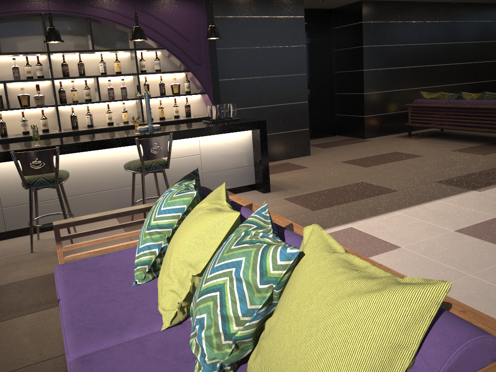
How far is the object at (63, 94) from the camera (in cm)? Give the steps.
Edge pixels: (60, 81), (63, 103)
Physical span: about 30.2 cm
Apparent span = sqrt((63 - 60)^2 + (103 - 81)^2) = 22 px
Focal length: about 430 px
Depth = focal length * physical span / apparent span = 430 * 30.2 / 22 = 590.3 cm
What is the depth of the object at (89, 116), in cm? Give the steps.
Edge pixels: (87, 105), (90, 127)
Physical span: about 30.1 cm
Apparent span = sqrt((90 - 87)^2 + (127 - 105)^2) = 22 px
Depth = focal length * physical span / apparent span = 430 * 30.1 / 22 = 588.3 cm
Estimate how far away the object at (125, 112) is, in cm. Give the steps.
Edge pixels: (123, 101), (125, 123)
Physical span: about 31.1 cm
Apparent span = sqrt((125 - 123)^2 + (123 - 101)^2) = 22 px
Depth = focal length * physical span / apparent span = 430 * 31.1 / 22 = 607.9 cm
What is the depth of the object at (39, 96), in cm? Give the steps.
Edge pixels: (38, 83), (38, 106)
Physical span: about 29.3 cm
Apparent span = 106 - 83 = 23 px
Depth = focal length * physical span / apparent span = 430 * 29.3 / 23 = 547.8 cm
